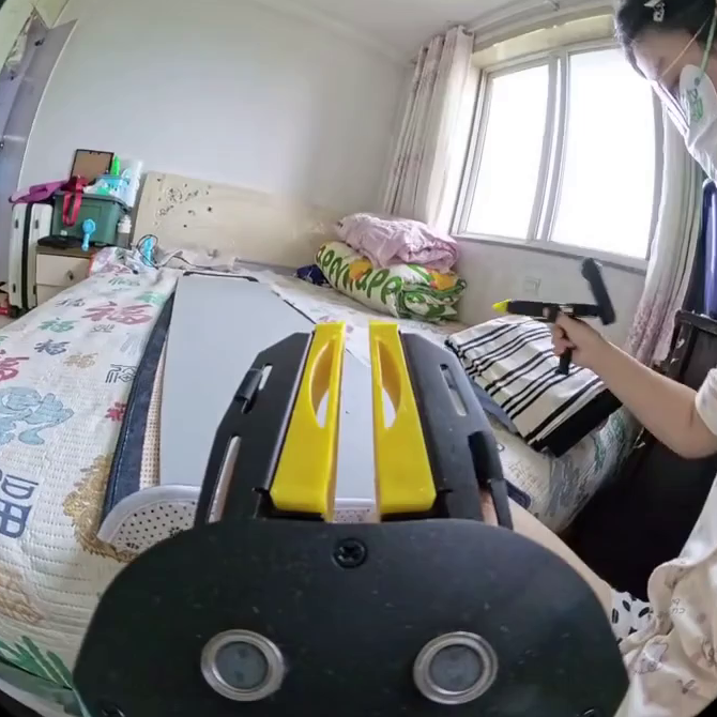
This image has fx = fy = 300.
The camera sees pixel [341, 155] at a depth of 287.6 cm.
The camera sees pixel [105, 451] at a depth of 36.4 cm.
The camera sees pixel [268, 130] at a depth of 242.8 cm.
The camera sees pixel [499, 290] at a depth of 205.9 cm.
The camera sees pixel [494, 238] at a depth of 221.9 cm.
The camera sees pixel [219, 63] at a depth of 188.8 cm.
